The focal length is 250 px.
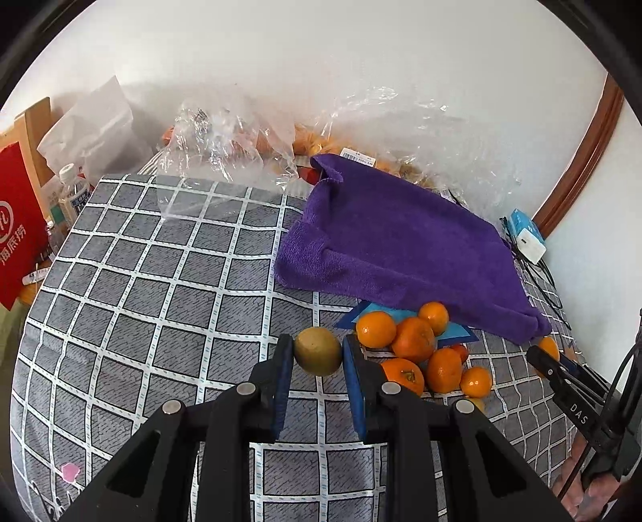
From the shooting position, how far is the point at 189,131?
24.1 cm

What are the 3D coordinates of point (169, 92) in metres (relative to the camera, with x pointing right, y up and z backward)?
(-0.296, 0.373, -0.320)

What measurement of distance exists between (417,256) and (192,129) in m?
0.327

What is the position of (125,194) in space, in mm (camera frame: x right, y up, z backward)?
(-225, 99, -213)

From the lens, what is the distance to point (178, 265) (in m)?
0.194

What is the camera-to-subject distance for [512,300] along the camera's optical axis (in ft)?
0.920

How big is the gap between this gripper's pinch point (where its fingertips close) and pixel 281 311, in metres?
0.068

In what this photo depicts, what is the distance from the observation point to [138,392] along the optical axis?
0.407ft

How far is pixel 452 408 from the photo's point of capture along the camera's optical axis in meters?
0.062

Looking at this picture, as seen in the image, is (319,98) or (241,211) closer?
(241,211)

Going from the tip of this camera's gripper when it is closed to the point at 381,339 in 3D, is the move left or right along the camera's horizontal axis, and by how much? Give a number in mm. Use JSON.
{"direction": "right", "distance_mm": 51}

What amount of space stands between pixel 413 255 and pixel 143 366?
29.6 cm

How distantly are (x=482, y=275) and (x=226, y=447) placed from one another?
1.232 feet

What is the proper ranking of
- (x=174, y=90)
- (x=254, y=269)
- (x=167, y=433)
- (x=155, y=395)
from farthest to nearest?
(x=174, y=90), (x=254, y=269), (x=155, y=395), (x=167, y=433)

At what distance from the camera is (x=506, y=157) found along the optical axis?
40.8cm

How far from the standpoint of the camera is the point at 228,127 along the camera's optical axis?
0.866 ft

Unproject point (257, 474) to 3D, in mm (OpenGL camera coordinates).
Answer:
(-38, -124, -117)

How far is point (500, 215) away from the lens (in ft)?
1.711

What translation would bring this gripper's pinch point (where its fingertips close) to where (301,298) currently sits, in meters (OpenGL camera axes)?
(-0.013, 0.018, -0.081)

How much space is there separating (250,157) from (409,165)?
284mm

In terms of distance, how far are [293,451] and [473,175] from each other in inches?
20.83

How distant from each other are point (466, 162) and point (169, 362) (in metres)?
0.542

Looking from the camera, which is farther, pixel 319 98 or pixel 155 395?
pixel 319 98

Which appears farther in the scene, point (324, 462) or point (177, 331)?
point (177, 331)

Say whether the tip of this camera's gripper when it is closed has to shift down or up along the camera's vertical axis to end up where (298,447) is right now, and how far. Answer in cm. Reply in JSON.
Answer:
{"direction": "down", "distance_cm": 7.7}

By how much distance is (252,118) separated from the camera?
28.1cm

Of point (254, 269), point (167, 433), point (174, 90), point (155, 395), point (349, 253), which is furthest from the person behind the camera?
point (174, 90)
